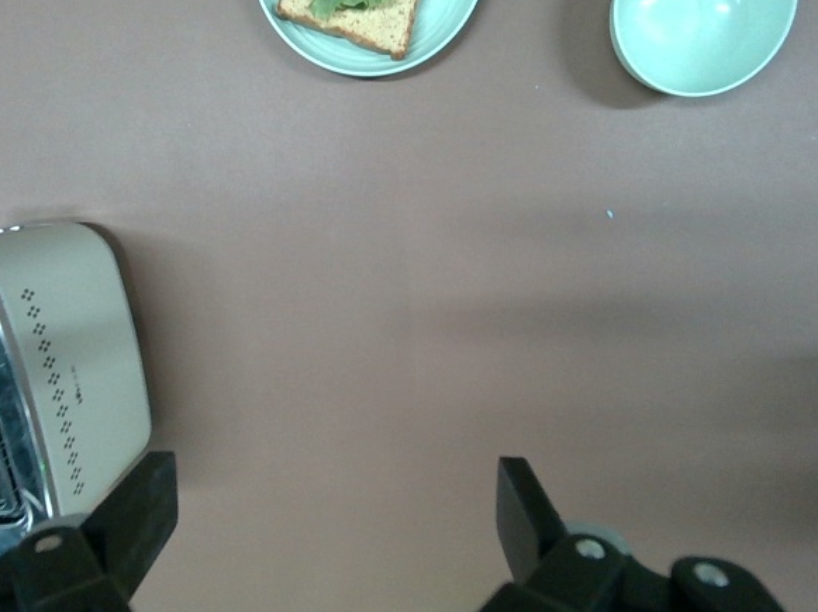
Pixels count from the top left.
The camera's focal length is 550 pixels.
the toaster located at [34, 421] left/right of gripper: Left.
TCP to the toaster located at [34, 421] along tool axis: 217 millimetres.
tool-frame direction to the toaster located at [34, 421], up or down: Down.
